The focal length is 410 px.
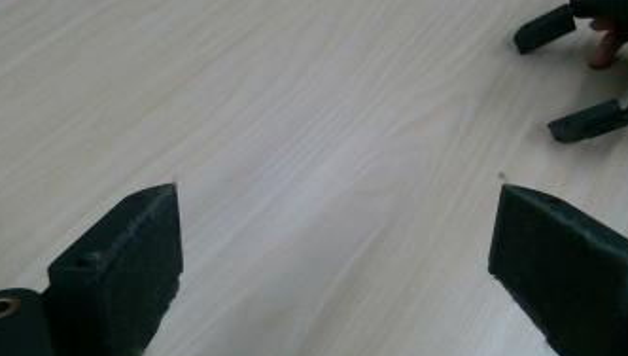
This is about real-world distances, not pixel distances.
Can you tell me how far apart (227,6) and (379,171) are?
0.196m

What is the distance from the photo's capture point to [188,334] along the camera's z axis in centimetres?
21.5

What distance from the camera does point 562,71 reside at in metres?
0.328

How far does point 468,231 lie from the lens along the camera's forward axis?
0.832 feet

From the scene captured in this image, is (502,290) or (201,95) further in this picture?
(201,95)

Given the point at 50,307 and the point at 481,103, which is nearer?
the point at 50,307

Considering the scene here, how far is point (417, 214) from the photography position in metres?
0.258

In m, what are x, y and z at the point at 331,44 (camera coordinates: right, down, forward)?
(0.014, -0.106, 0.329)

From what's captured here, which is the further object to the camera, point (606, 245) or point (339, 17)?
point (339, 17)

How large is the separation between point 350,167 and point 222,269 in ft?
0.343

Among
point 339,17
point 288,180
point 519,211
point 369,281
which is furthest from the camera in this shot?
point 339,17

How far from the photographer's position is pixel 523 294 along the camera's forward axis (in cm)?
8.6

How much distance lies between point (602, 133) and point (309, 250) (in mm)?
206

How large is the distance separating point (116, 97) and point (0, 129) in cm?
7.8

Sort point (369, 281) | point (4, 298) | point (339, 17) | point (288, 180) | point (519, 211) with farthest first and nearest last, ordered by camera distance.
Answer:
point (339, 17)
point (288, 180)
point (369, 281)
point (519, 211)
point (4, 298)

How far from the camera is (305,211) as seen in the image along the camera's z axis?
0.254 meters

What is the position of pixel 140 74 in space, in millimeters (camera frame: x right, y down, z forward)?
(-129, -77, 302)

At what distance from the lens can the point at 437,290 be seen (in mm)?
234

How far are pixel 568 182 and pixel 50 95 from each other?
0.365 meters

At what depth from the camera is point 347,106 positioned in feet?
0.977

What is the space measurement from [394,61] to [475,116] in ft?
0.246

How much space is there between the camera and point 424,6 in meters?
0.359

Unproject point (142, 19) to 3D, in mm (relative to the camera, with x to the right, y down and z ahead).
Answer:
(-141, -130, 332)
